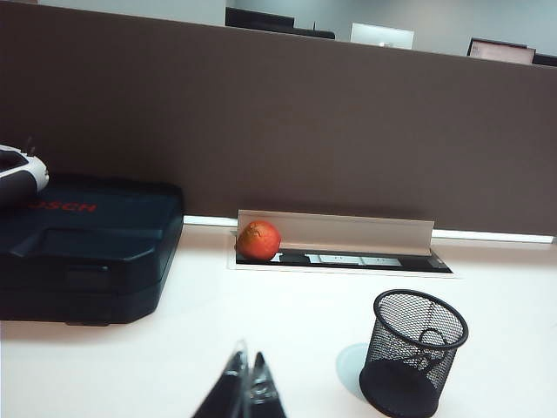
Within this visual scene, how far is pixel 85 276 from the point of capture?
0.44 meters

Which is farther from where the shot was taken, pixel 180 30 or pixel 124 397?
pixel 180 30

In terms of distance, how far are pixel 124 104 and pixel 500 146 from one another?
0.66 metres

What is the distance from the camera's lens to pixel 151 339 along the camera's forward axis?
17.90 inches

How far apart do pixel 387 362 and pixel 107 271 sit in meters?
0.31

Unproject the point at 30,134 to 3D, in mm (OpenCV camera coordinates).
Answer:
(-407, -121, 634)

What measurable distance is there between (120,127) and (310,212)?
14.07 inches

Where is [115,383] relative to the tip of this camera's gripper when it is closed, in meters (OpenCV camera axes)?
(-0.159, 0.133, 0.297)

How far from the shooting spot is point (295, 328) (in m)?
0.50

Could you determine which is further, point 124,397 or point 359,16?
point 359,16

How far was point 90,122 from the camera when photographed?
63.7cm

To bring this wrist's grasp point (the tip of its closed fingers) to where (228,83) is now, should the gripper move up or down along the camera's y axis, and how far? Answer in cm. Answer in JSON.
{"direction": "up", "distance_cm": 24.1}

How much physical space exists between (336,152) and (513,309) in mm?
372

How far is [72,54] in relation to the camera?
0.59 metres

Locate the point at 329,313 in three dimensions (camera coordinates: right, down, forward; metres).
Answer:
(0.059, 0.140, 0.536)

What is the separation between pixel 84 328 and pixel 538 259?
31.08 inches

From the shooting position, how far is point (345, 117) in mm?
677

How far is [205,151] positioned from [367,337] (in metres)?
0.40

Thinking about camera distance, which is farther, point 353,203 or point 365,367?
point 353,203

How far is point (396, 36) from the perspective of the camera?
4.59m

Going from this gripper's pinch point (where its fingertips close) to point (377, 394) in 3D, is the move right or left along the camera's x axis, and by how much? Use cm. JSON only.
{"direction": "right", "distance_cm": 10.2}

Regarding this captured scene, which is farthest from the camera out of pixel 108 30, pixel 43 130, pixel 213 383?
pixel 43 130

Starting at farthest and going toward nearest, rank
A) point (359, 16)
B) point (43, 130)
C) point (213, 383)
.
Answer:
1. point (359, 16)
2. point (43, 130)
3. point (213, 383)

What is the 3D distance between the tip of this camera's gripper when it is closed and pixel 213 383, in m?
0.35

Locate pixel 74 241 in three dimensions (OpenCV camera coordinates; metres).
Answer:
(-0.246, 0.037, 0.462)

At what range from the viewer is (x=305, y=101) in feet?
2.16

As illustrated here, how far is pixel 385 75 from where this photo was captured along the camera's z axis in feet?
2.15
